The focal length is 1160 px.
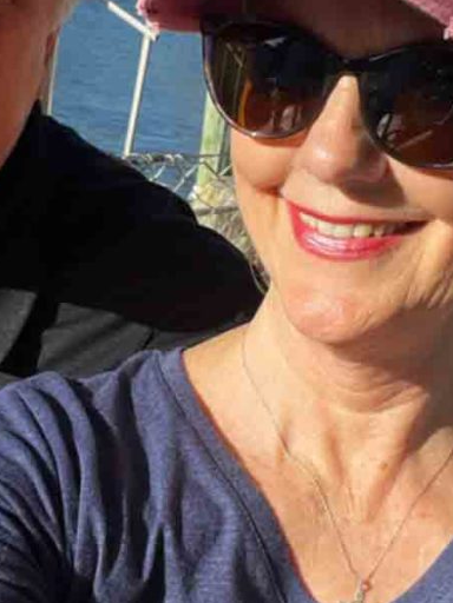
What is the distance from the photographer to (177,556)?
1122mm

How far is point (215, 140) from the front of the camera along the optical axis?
7505 millimetres

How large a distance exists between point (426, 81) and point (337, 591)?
50cm

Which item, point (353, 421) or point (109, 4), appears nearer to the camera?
point (353, 421)

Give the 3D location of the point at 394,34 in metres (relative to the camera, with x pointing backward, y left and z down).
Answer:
(-1.12, -0.16, -0.26)

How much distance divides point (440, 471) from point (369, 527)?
106mm

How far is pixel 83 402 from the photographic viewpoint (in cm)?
121

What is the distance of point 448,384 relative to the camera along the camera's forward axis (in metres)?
1.30

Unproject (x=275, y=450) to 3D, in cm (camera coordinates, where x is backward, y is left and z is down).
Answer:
(-126, -5, 16)

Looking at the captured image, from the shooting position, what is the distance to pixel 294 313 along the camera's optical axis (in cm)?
120

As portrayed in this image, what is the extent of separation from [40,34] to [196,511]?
3.01ft

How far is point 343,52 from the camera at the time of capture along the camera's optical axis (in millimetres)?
1132

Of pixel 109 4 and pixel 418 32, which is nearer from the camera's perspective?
pixel 418 32

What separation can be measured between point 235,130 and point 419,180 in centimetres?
20

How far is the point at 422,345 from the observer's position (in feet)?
4.06

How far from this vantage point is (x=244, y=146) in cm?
121

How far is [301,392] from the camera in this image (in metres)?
1.29

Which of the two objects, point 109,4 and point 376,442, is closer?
point 376,442

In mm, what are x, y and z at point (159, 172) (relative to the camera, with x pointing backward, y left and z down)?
(-6729, 388, -754)

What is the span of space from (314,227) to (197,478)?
28 centimetres

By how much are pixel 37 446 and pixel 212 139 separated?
21.3ft
